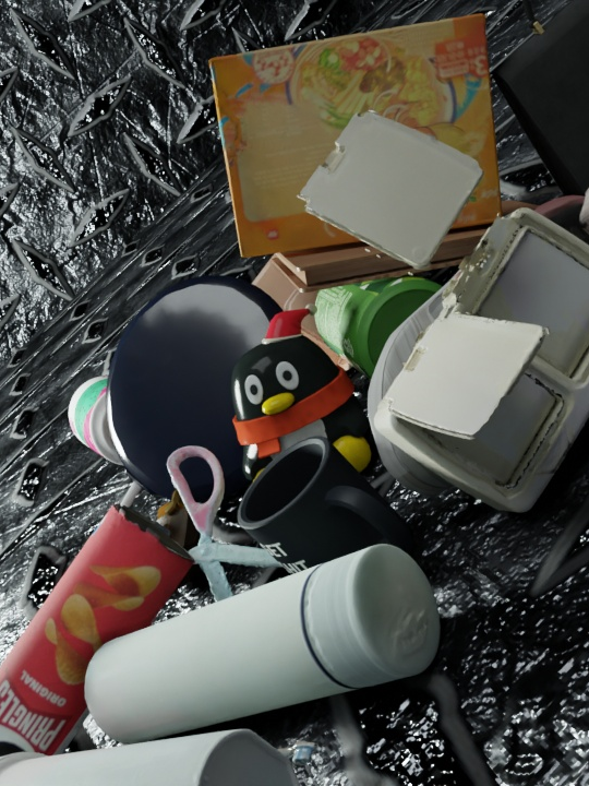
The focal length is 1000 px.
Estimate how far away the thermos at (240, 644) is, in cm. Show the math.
Edge pixels: (83, 691), (436, 601)
True span across the view ≈ 20.3 cm
Apparent span = sqrt((436 - 83)^2 + (691 - 601)^2) = 364 px
Distance from the camera = focal length * true span / apparent span = 1000 * 20.3 / 364 = 55.8 cm
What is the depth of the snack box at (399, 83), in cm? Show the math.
Edge pixels: (224, 160), (492, 118)
True span across the view ≈ 20.1 cm
Apparent span = sqrt((492 - 224)^2 + (160 - 118)^2) = 271 px
Distance from the camera = focal length * true span / apparent span = 1000 * 20.1 / 271 = 74.2 cm
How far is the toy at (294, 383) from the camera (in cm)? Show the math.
Edge pixels: (277, 313), (366, 470)
True span across the view ≈ 13.1 cm
Apparent span = sqrt((366 - 277)^2 + (470 - 313)^2) = 180 px
Distance from the camera = focal length * true span / apparent span = 1000 * 13.1 / 180 = 72.8 cm
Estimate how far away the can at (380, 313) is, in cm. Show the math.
Edge pixels: (423, 277), (352, 366)
True span across the view ≈ 8.7 cm
Apparent span = sqrt((423 - 352)^2 + (366 - 277)^2) = 114 px
Distance from the camera = focal length * true span / apparent span = 1000 * 8.7 / 114 = 76.3 cm
